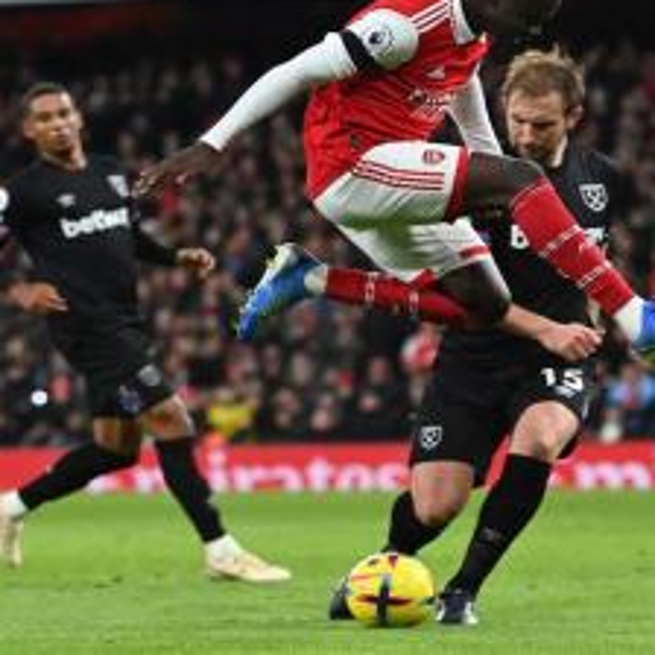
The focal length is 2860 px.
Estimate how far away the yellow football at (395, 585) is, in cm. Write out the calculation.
Endpoints: (343, 590), (435, 590)
True size ≈ 34.9 cm
Size in pixels = 435 - 343 = 92 px
Distance = focal length * true size / size in pixels = 2860 * 34.9 / 92 = 1084.9 cm
